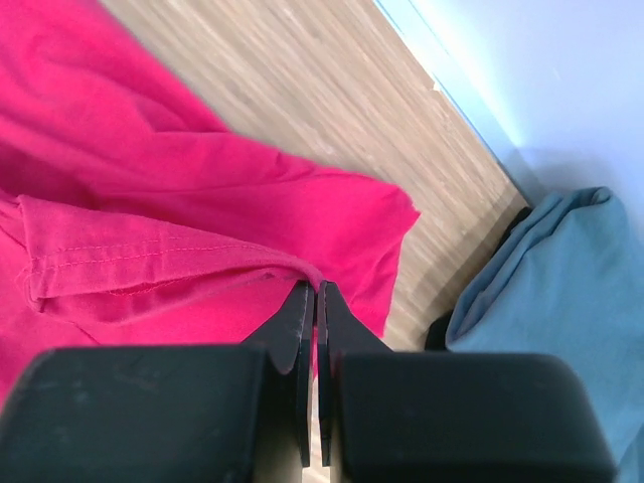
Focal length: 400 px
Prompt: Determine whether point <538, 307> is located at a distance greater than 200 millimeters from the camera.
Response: yep

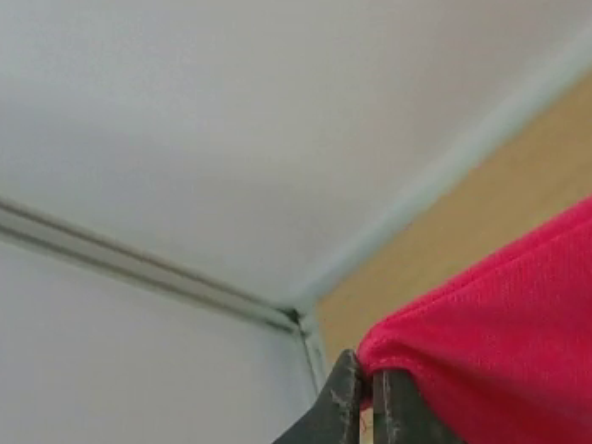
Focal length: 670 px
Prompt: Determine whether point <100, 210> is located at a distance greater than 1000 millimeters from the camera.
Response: nope

